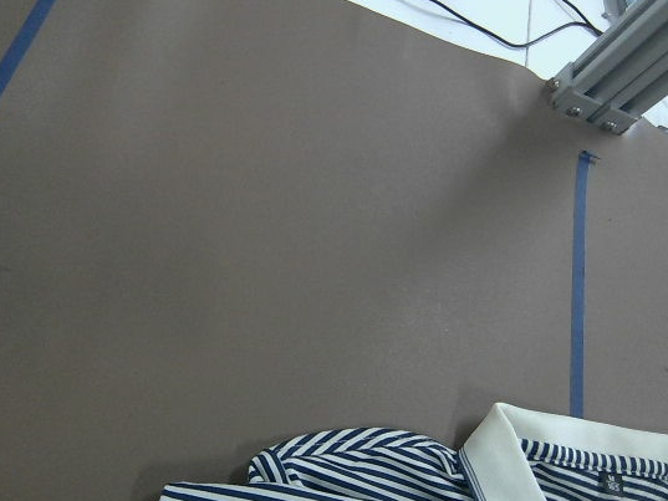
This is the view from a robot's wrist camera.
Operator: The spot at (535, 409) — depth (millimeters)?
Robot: Roughly 365 millimeters
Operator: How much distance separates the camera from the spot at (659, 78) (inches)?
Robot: Roughly 16.9 inches
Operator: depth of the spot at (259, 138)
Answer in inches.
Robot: Roughly 14.9 inches
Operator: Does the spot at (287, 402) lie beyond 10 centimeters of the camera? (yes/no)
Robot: Yes
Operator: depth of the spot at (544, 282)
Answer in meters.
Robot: Roughly 0.405 meters
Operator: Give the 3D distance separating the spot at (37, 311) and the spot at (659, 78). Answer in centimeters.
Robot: Roughly 43.9 centimeters
